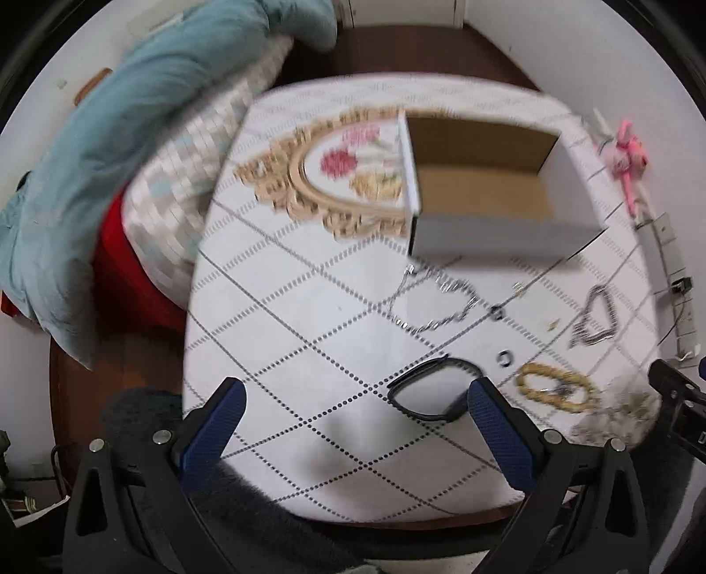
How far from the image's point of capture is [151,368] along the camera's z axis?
2.384 ft

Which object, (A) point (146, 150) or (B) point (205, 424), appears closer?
(B) point (205, 424)

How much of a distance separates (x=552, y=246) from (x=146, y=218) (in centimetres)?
46.4

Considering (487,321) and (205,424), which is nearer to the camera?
(205,424)

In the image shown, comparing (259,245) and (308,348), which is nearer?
(308,348)

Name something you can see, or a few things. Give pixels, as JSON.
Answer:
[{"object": "black band", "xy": [430, 393]}]

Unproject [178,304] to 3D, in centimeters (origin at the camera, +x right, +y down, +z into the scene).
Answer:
(-28.5, 0.7, 36.9)

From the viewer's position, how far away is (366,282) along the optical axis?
0.785 ft

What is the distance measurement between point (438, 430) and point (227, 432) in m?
0.17

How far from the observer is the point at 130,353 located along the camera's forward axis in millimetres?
745

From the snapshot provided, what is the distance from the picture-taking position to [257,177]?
29.0 centimetres

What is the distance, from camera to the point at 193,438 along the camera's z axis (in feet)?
0.21

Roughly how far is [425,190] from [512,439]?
245 millimetres

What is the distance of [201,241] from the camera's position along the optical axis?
10.85 inches

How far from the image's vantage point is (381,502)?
18.5 cm

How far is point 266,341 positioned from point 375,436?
0.13 m

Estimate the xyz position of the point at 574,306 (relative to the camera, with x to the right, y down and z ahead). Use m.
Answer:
(0.221, 0.006, 0.208)

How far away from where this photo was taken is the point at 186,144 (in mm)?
299
